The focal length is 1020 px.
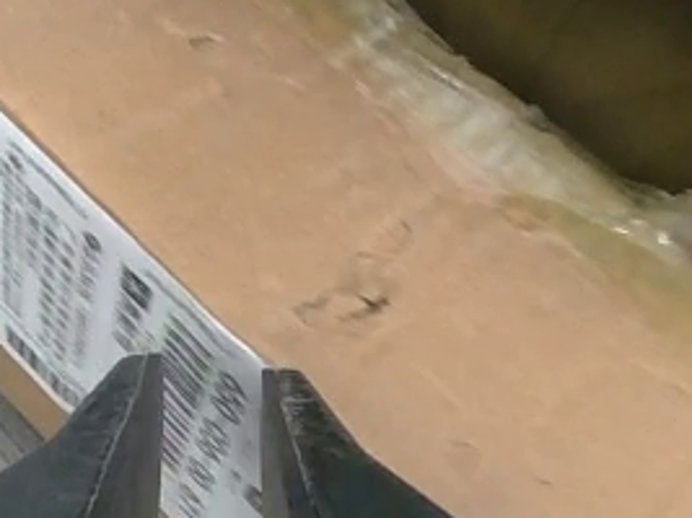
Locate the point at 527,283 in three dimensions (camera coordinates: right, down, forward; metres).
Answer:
(0.028, 0.004, 0.164)

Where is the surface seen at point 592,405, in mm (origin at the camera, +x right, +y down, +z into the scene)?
(37, 22, 158)

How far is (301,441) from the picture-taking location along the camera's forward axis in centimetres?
11.0

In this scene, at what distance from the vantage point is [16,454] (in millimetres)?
267

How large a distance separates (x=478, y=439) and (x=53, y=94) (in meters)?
0.088

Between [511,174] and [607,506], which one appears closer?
[607,506]

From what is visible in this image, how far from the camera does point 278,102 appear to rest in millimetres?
172

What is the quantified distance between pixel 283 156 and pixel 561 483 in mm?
66

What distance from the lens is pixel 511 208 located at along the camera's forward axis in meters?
0.170

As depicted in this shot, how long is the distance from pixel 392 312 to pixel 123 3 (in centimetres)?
7.3

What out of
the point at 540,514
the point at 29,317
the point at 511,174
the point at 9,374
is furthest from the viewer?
the point at 9,374

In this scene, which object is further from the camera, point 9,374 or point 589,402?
point 9,374

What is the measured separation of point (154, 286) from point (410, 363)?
0.138 feet

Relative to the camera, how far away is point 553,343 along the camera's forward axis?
161 millimetres

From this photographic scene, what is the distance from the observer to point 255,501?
169 millimetres

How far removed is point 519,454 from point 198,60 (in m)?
0.083

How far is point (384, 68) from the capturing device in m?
0.179

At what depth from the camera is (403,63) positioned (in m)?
0.179

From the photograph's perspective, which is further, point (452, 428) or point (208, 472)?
point (208, 472)

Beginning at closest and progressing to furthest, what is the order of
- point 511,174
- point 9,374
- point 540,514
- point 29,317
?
1. point 540,514
2. point 511,174
3. point 29,317
4. point 9,374

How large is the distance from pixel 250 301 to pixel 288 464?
0.051 meters

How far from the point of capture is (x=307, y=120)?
0.171 m

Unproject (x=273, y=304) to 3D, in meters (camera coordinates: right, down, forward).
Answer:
(-0.011, 0.007, 0.155)
